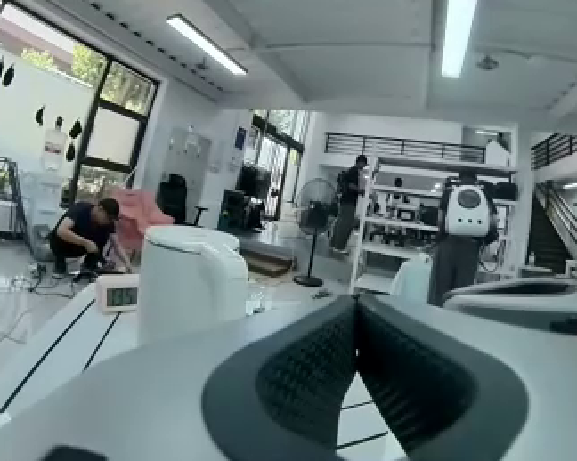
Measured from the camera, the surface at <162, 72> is 371 centimetres away.
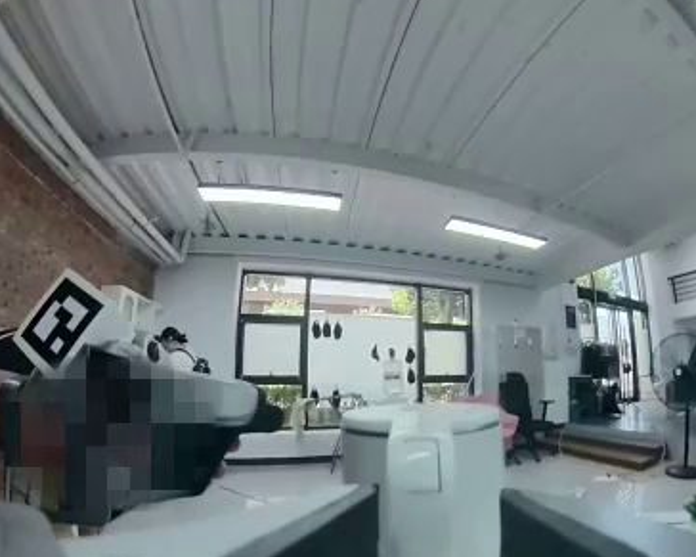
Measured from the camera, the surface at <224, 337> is 389 centimetres away.
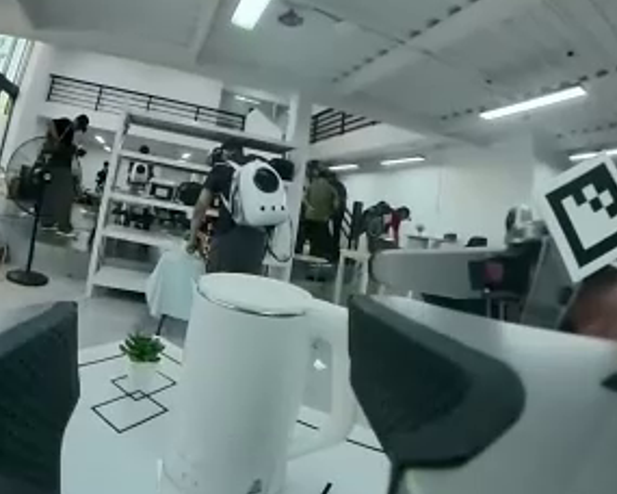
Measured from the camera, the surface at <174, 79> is 445 centimetres away.
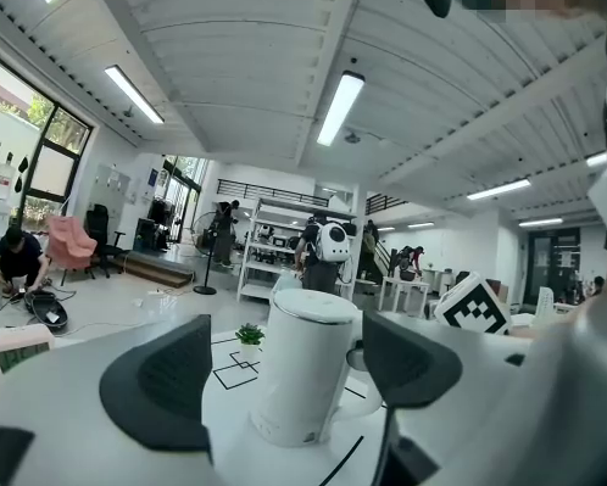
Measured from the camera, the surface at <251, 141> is 304 centimetres away.
